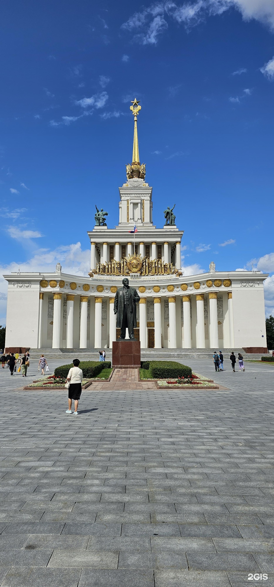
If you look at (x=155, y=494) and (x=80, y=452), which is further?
(x=80, y=452)

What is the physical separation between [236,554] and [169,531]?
66 centimetres

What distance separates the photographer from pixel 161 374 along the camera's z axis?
1686 centimetres

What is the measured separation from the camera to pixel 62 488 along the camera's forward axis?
4.38 meters

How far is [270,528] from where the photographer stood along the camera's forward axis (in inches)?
135

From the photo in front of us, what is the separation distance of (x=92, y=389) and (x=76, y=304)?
118ft

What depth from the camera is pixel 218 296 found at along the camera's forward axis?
46125 mm

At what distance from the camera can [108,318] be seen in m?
50.2

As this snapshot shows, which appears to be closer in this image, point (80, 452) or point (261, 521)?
point (261, 521)

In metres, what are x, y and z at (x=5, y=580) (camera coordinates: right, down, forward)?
(-1.03, 2.26, 2.67)

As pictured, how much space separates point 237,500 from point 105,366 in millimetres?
18065

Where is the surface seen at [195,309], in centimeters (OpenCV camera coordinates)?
(824, 224, 4812)

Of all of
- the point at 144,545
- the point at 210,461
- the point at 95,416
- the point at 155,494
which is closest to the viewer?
the point at 144,545

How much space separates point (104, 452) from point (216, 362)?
61.6 feet

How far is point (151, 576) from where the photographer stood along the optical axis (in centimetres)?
270

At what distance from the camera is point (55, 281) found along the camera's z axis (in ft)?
146

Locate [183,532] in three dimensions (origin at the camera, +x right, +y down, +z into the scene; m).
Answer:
(0.45, 2.35, 3.33)

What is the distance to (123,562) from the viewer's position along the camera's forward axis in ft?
9.45

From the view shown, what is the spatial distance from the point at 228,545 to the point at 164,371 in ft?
45.2

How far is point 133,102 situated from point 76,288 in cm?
4440

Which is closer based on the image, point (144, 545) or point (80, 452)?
point (144, 545)

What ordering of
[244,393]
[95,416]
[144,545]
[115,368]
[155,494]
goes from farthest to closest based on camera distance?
[115,368]
[244,393]
[95,416]
[155,494]
[144,545]

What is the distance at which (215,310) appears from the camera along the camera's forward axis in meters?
43.9
